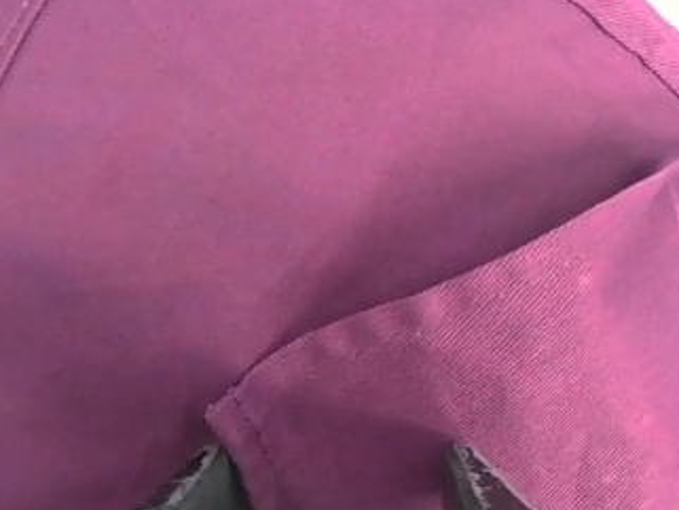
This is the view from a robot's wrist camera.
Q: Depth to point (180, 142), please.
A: 148mm
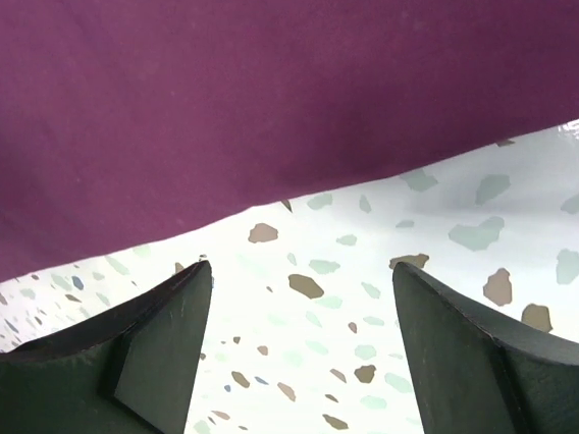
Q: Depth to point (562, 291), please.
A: 159mm
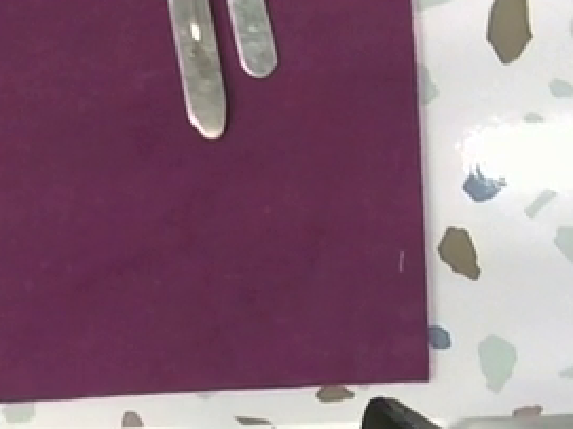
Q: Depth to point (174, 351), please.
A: 297mm
